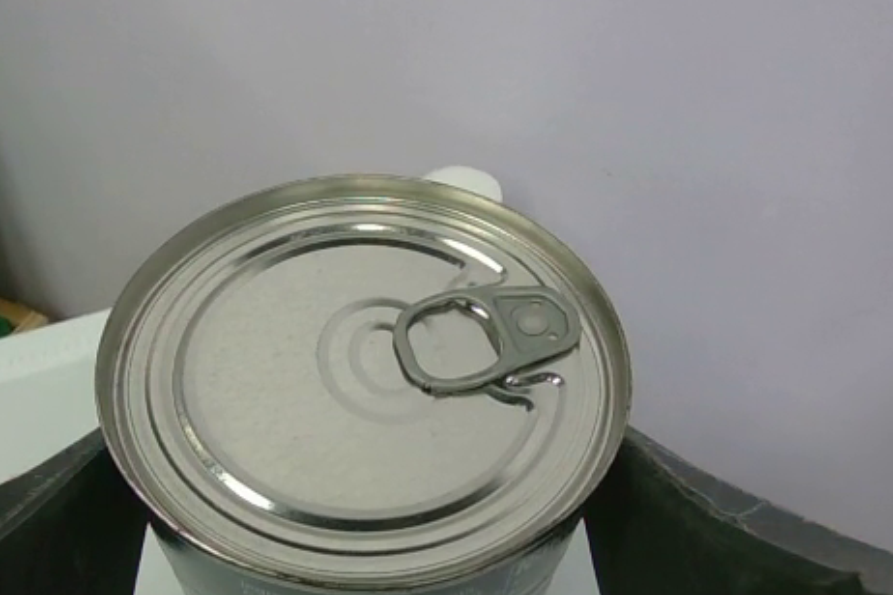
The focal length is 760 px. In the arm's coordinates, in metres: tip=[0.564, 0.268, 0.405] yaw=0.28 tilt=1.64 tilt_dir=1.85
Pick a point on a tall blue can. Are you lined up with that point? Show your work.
Tall blue can: at (366, 371)
Going straight down, the gripper lands at: (365, 437)
Offset right in the image ≈ 0.002 m
Offset up in the image ≈ -0.008 m, ignoring height (the point only appears above the landing spot because of the viewpoint)
Image right, in the arm's axes = (cos(yaw), sin(yaw)) = (cos(0.28), sin(0.28)) = (0.961, 0.276)
Image up, in the arm's axes = (-sin(yaw), cos(yaw)) = (-0.276, 0.961)
Move = offset right · image right + offset up · image up = 0.002 · (0.961, 0.276) + (-0.008) · (-0.276, 0.961) = (0.004, -0.007) m
Target = tip + move = (0.564, 0.268) + (0.004, -0.007) = (0.568, 0.261) m
Length of the move = √(0.004² + (-0.007)²) = 0.008 m
Lined up (within 0.02 m)? 0.008 < 0.02, so yes
